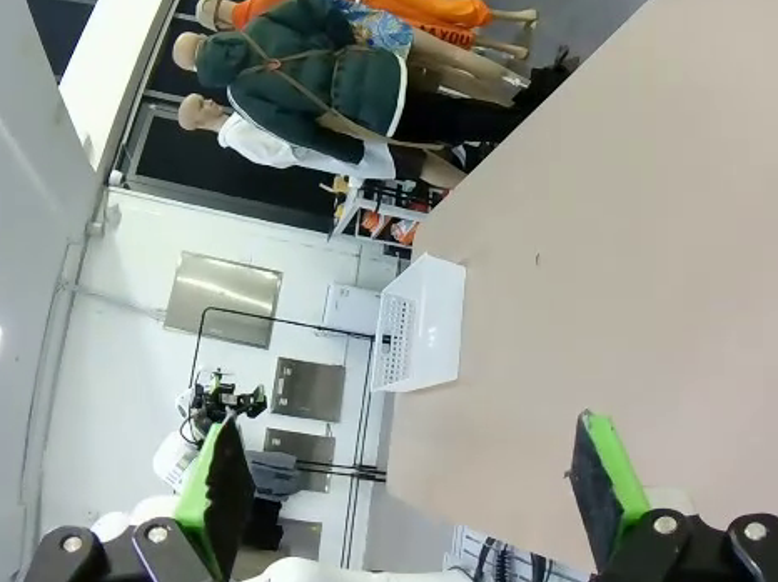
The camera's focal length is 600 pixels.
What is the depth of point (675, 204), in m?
0.523
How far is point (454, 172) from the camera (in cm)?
280.6
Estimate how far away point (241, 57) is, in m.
2.059
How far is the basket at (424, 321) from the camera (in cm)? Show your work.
True span ≈ 25.2 cm
Edges: (414, 391), (424, 256)
Apparent span = √((424 - 414)² + (391 - 256)²) = 135 px
Depth = focal length · true span / apparent span = 600 · 25.2 / 135 = 112.0 cm
